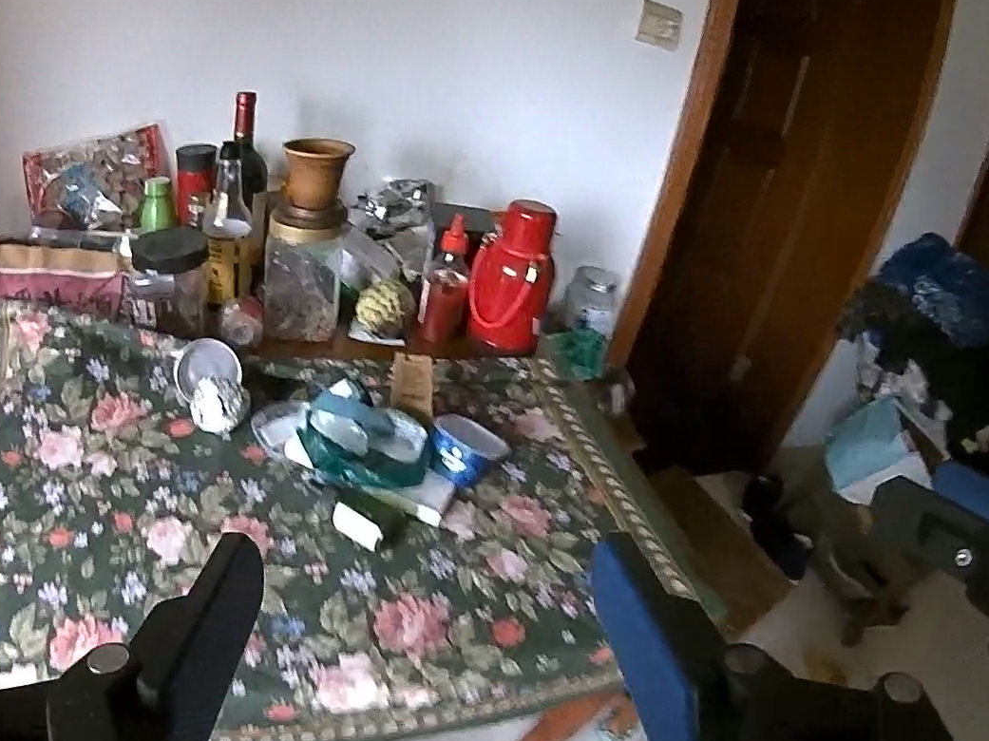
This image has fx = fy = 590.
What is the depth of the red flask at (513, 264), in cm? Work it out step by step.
Actual span ≈ 19.1 cm
Edge pixels: (495, 349), (528, 201)
Span in pixels = √((528 - 495)² + (349 - 201)²) = 152 px
Depth = focal length · actual span / span in pixels = 590 · 19.1 / 152 = 74.1 cm
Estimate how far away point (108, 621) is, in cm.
37.8
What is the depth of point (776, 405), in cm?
168.8
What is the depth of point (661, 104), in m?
0.94
